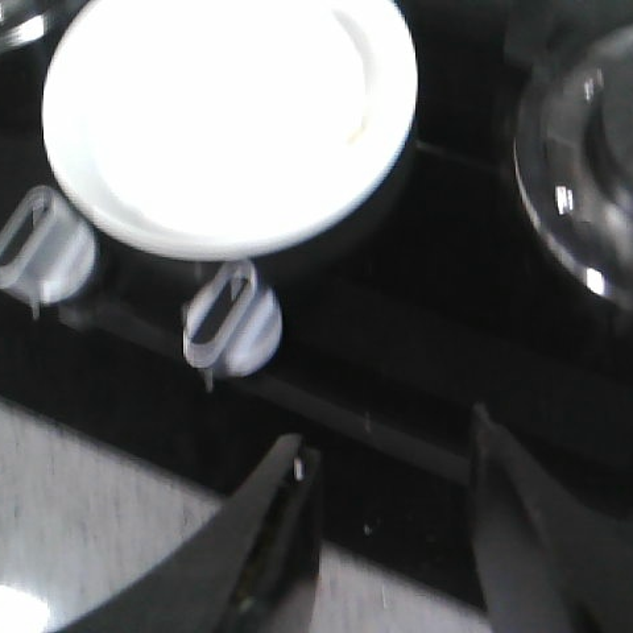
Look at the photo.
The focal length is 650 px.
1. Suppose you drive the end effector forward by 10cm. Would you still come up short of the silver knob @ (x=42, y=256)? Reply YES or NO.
YES
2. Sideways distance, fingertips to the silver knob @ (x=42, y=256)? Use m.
0.152 to the left
